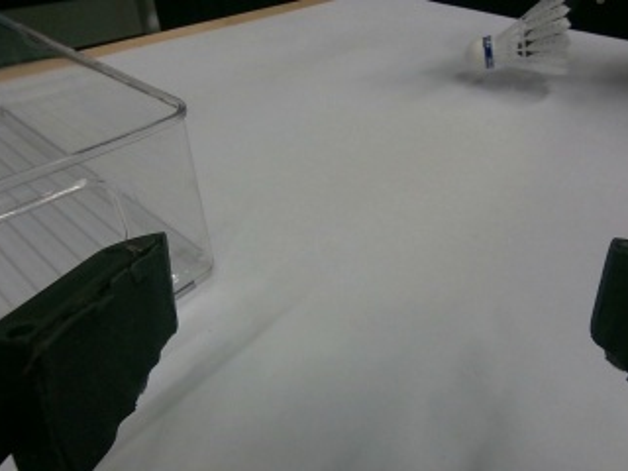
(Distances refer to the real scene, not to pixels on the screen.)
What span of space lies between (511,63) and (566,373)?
0.290 metres

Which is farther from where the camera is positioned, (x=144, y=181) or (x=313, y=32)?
(x=313, y=32)

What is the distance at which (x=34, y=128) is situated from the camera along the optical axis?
29.0cm

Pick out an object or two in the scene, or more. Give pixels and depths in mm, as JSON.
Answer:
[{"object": "shuttlecock", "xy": [521, 46], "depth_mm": 337}]

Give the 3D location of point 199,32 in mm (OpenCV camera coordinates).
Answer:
(-125, -222, 474)

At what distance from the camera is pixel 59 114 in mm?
240

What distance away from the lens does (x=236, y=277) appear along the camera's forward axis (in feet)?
0.648

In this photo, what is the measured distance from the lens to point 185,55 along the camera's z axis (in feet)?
1.365

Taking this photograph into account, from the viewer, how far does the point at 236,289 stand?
192 mm

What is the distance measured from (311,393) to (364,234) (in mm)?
91

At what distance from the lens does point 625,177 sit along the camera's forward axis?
0.261 metres

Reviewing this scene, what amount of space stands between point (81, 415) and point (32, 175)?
86 millimetres

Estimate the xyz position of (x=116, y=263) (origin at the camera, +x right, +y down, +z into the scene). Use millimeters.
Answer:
(-34, 5, 76)

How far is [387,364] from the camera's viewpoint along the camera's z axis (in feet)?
0.534

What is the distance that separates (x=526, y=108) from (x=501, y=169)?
10.8 centimetres

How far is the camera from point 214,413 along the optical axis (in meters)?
0.149

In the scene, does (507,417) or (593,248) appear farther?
(593,248)
